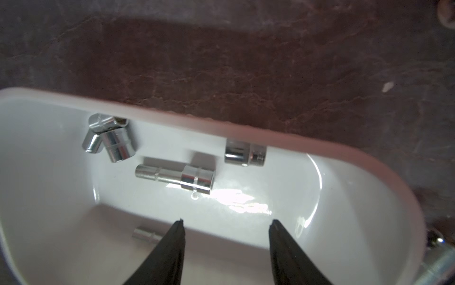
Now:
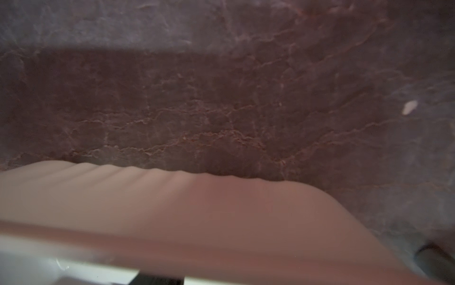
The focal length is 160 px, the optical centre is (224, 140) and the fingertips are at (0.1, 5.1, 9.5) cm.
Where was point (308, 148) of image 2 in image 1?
[308, 113]
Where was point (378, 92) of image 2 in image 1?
[364, 73]
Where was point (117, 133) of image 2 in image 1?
[163, 87]
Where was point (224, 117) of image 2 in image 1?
[247, 82]
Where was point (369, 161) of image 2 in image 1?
[353, 127]
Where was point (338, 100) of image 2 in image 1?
[334, 76]
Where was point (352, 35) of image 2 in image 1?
[348, 27]
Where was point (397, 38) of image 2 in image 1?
[381, 33]
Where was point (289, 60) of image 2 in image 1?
[300, 42]
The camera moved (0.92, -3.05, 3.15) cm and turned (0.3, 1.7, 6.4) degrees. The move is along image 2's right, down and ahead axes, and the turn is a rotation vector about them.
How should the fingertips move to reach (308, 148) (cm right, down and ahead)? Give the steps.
Match in image 1: (308, 113)
Lens distortion: small
With the camera's turn undone = (308, 113) rotated by (-0.3, -1.7, -6.4) degrees = (299, 105)
Shift in y = 105 - 148 = -43 px
Pixels from centre = 105 - 140 = -35 px
Depth = (focal length * move down - pixels from centre * move ahead) / shift = (160 * (-3.05) - (-35) * 3.15) / (-43) = (-488 - (-110.25)) / (-43) = -377.75 / (-43) = 8.8 cm
Right of the camera = (x - centre x) * depth / focal length = (308 - 224) * 8.8 / 160 = 4.6 cm
Down from the camera = (y - centre y) * depth / focal length = (148 - 140) * 8.8 / 160 = 0.4 cm
From the fingertips = (right, down, depth) - fingertips = (4.6, 0.4, 8.8) - (0.1, 5.1, 9.5) = (4.5, -4.7, -0.7) cm
Would the fingertips close on that exact spot? no
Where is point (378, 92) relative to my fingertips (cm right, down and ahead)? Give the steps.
Match in image 1: (364, 73)
Lens distortion: small
With the camera's turn undone = (364, 73) rotated by (-0.3, -1.7, -6.4) degrees = (348, 61)
Shift in y = 61 - 92 = -31 px
Pixels from centre = 61 - 140 = -79 px
Depth = (focal length * move down - pixels from centre * move ahead) / shift = (160 * (-3.05) - (-79) * 3.15) / (-31) = (-488 - (-248.85)) / (-31) = -239.15 / (-31) = 7.7 cm
Right of the camera ~ 7.5 cm
Down from the camera ~ -2.1 cm
From the fingertips = (right, down, depth) - fingertips = (7.5, -2.1, 7.7) - (0.1, 5.1, 9.5) = (7.4, -7.2, -1.8) cm
Would the fingertips close on that exact spot? no
